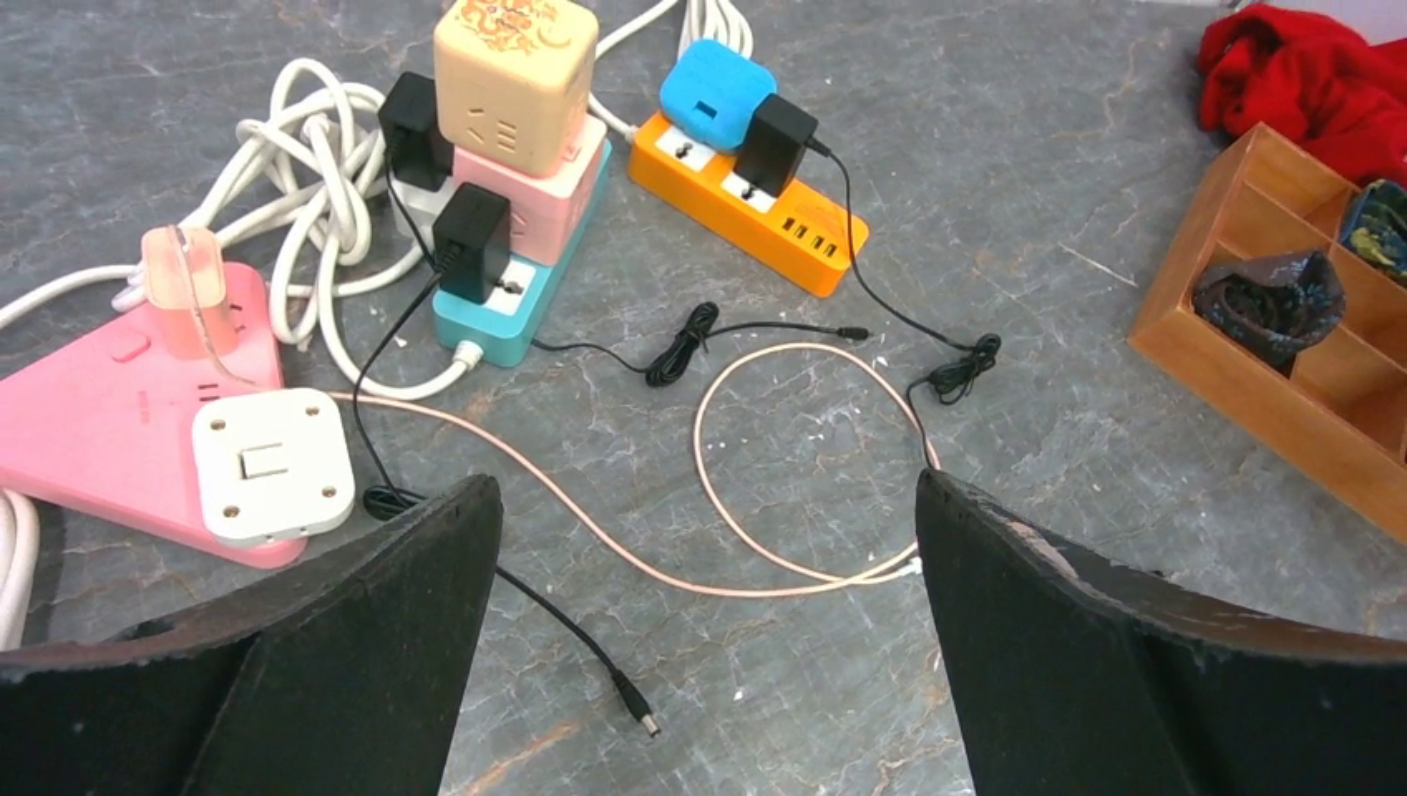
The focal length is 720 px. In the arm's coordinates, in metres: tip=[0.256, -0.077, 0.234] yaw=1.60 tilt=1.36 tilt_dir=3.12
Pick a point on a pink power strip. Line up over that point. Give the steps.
Pink power strip: at (100, 405)
Where the gripper would land: (609, 647)
Error right in the image ≈ -0.225 m
Error up in the image ≈ 0.086 m
Image right, in the arm's axes = (cos(yaw), sin(yaw)) = (cos(1.60), sin(1.60)) = (-0.029, 1.000)
Image up, in the arm's axes = (-sin(yaw), cos(yaw)) = (-1.000, -0.029)
Move = error right × image right + error up × image up = -0.225 × (-0.029, 1.000) + 0.086 × (-1.000, -0.029) = (-0.079, -0.227) m
Goal = tip + move = (0.256, -0.077) + (-0.079, -0.227) = (0.177, -0.304) m
Distance to move = √((-0.079)² + (-0.227)²) = 0.240 m
Lined up before the move (within 0.02 m)? 0.240 ≥ 0.02, so no
